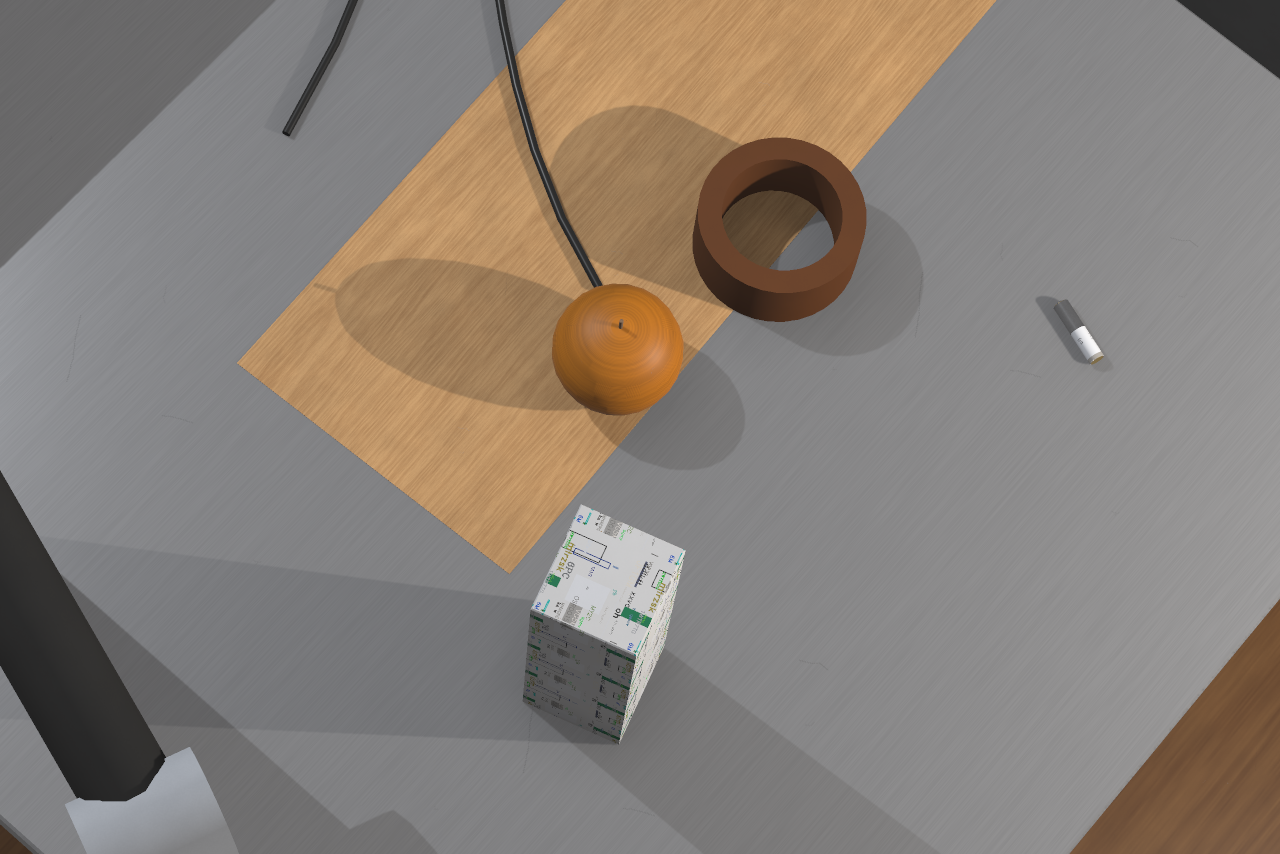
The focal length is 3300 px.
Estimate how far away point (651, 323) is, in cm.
200.8
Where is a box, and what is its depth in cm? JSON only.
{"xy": [600, 623], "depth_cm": 181.4}
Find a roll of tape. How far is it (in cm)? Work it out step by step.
Position in the image: (797, 178)
Edges: (763, 320), (796, 139)
Apparent size = √((796 − 763)² + (320 − 139)²) = 184 px
Real size ≈ 11.6 cm
Distance = focal length × real size / apparent size = 3300 × 11.6 / 184 = 208.0 cm
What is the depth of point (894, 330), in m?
2.093
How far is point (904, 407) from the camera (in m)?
2.075
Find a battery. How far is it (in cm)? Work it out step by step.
Position in the image: (1078, 331)
Edges: (1059, 301), (1097, 361)
Apparent size = √((1097 − 1059)² + (361 − 301)²) = 71 px
Real size ≈ 4.6 cm
Distance = focal length × real size / apparent size = 3300 × 4.6 / 71 = 213.8 cm
